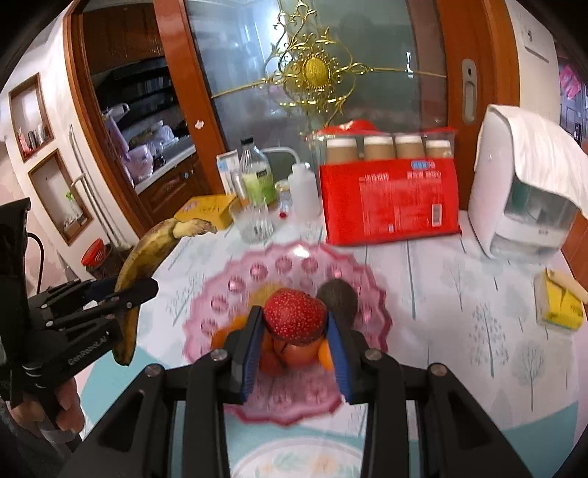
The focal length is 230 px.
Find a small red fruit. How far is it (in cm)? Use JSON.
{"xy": [294, 316], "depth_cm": 10.4}
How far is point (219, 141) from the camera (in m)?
0.574
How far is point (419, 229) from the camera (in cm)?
37.8
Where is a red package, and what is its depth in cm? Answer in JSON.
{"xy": [388, 199], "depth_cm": 36.2}
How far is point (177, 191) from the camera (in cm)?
137.7
